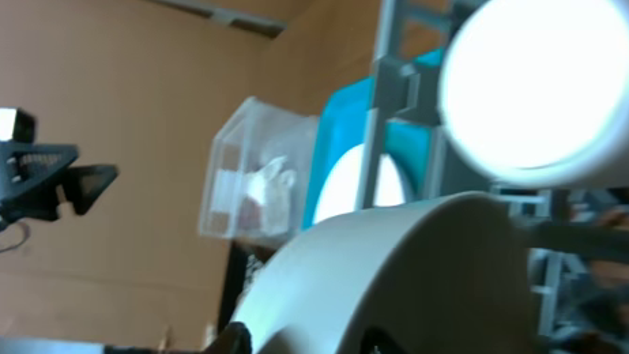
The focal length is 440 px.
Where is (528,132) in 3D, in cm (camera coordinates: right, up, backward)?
(6.3, 1.3, -13.2)

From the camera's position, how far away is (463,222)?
12.6 centimetres

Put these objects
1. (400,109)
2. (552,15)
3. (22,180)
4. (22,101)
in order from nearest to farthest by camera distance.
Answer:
1. (552,15)
2. (400,109)
3. (22,180)
4. (22,101)

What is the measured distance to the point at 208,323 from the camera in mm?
1105

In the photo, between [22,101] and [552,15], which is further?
[22,101]

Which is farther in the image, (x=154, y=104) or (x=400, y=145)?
(x=154, y=104)

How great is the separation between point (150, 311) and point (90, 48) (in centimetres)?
63.2

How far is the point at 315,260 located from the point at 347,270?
0.01 m

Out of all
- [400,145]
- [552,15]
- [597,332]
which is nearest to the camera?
[552,15]

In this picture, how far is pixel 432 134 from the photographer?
250 millimetres

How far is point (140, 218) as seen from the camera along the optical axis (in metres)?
1.04

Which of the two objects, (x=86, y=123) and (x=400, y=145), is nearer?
(x=400, y=145)

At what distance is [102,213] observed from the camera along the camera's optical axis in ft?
3.33

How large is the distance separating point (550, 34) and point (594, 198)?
122mm

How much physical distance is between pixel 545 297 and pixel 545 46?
140 millimetres

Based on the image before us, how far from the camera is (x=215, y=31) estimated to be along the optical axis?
43.33 inches

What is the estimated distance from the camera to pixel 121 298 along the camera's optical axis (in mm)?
1030

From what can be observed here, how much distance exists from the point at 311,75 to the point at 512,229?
1.995ft

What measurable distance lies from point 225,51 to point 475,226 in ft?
3.52

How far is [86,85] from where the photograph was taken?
1.00 metres

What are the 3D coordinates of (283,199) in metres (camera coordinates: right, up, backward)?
(-0.044, -0.032, -0.629)

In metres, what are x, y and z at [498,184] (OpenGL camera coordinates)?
(0.104, -0.004, -0.250)

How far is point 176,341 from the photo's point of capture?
107.6cm
